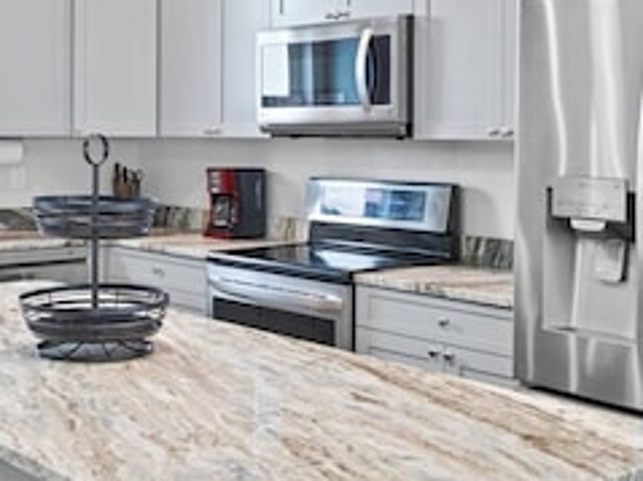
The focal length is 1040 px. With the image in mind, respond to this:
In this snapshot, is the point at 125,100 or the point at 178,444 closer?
the point at 178,444

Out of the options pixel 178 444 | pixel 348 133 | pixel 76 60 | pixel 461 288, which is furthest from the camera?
pixel 76 60

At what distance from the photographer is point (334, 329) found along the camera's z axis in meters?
3.71

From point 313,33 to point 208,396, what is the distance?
2.51 m

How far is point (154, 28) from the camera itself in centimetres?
495

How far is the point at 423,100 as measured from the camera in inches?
152

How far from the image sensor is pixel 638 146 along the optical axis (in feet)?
8.90

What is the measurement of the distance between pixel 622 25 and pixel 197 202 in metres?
2.92

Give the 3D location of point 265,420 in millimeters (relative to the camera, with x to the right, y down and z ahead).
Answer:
(-97, 294, 1758)

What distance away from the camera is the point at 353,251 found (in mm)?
4337

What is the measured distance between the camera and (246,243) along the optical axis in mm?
4640

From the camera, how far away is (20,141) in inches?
200

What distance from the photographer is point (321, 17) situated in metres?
4.17

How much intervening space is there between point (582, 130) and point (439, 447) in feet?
4.71

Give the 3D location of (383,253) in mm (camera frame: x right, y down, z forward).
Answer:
(238, 47, 4261)

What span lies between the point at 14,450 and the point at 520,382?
1811 mm

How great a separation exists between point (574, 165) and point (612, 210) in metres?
0.17

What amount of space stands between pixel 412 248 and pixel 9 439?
2.76m

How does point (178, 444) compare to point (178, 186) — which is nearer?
point (178, 444)

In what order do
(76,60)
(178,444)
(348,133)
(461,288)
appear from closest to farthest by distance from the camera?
(178,444), (461,288), (348,133), (76,60)

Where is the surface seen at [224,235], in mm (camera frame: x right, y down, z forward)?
(-454, -28, 4851)

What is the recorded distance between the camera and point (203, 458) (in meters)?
1.55

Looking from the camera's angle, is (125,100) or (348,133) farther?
(125,100)
